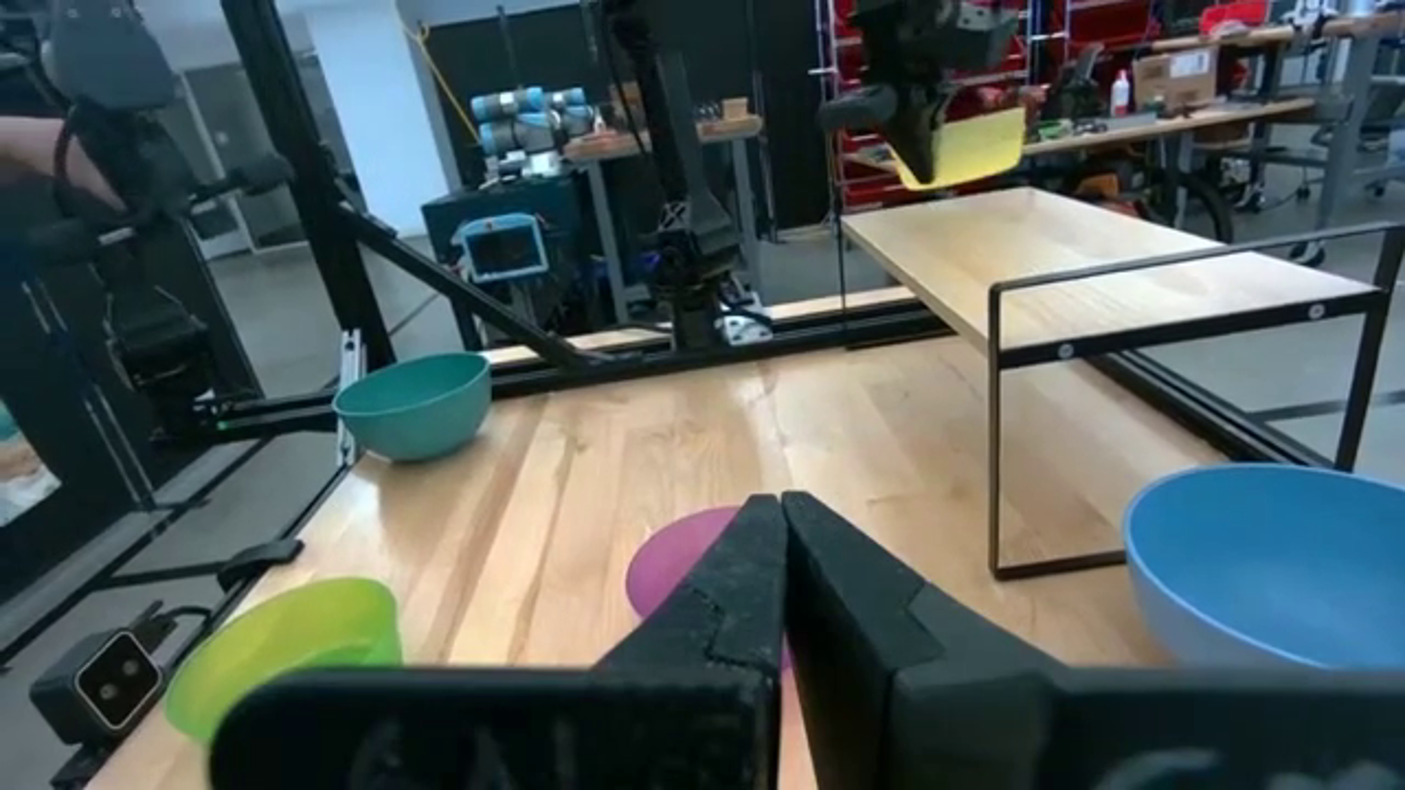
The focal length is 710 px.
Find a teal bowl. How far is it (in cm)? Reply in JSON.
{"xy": [411, 409], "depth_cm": 62.7}
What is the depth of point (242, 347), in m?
3.356
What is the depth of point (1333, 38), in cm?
281.3
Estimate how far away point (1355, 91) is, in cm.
283.0
